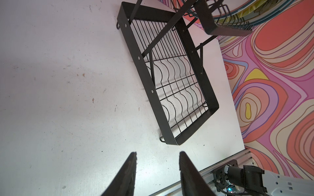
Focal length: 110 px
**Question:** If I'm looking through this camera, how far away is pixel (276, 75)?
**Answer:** 23 in

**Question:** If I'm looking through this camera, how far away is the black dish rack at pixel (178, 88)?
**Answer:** 17 in

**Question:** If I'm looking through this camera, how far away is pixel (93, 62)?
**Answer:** 12 in

